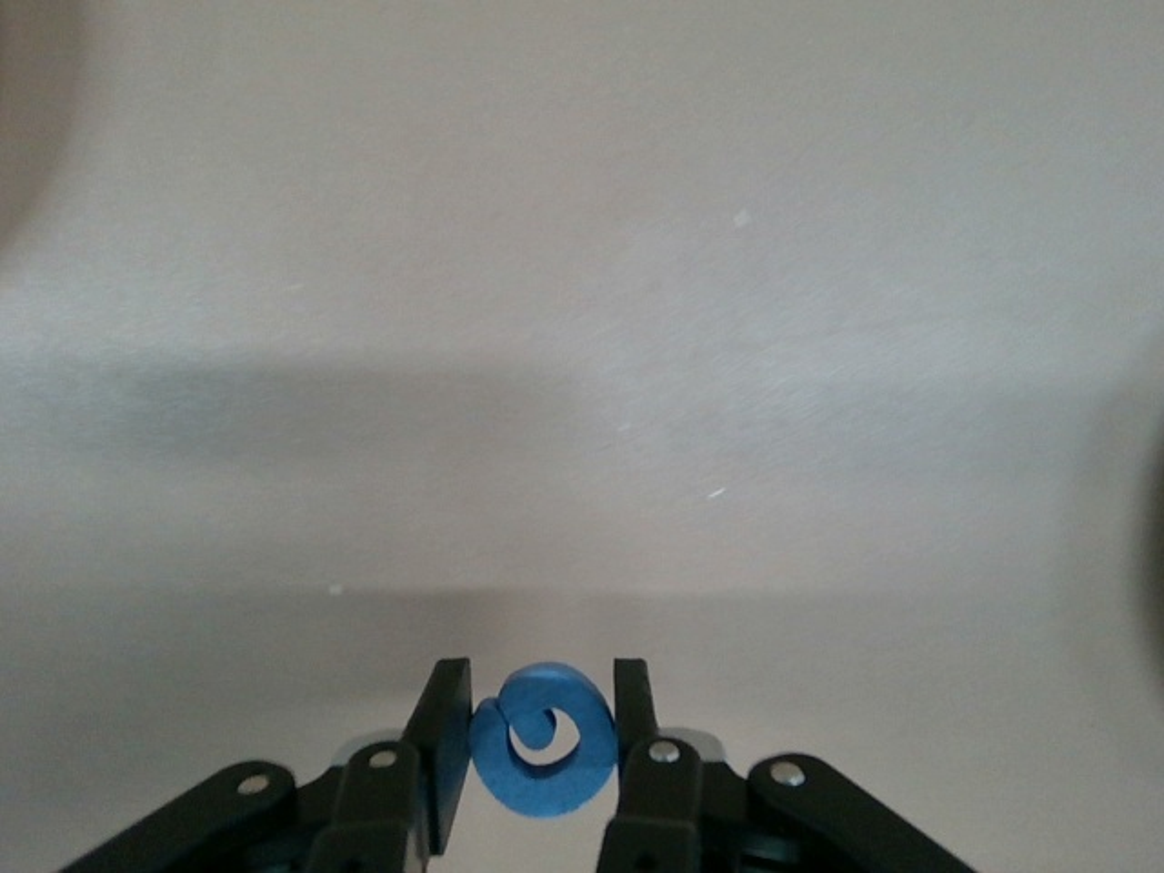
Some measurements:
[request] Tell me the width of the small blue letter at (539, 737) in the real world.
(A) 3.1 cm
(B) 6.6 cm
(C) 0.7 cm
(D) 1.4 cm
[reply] A
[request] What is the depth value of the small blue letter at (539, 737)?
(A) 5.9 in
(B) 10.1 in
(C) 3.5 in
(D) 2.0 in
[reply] A
